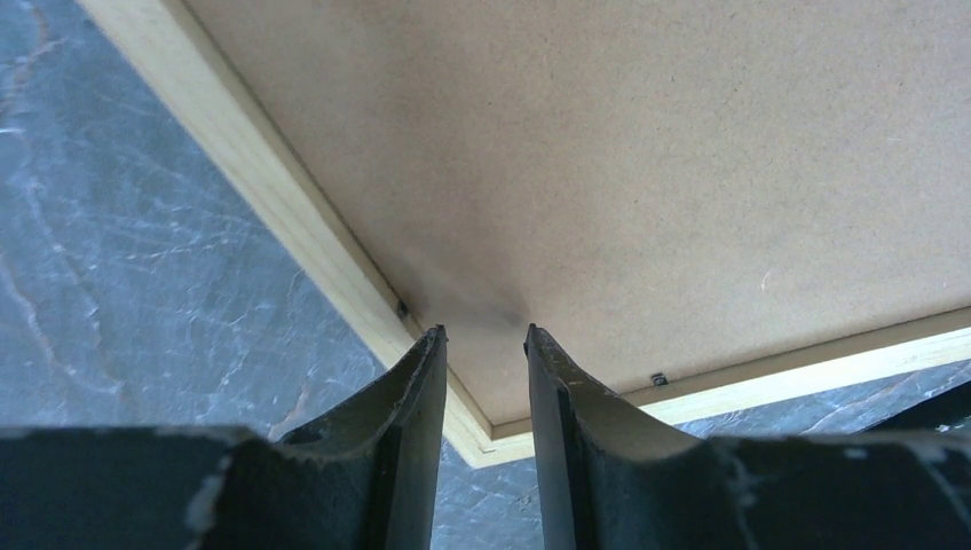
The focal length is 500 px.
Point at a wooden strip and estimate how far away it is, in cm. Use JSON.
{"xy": [152, 29], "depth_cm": 10.1}
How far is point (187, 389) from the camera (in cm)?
19.5
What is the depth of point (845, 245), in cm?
13.8
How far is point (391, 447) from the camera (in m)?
0.070
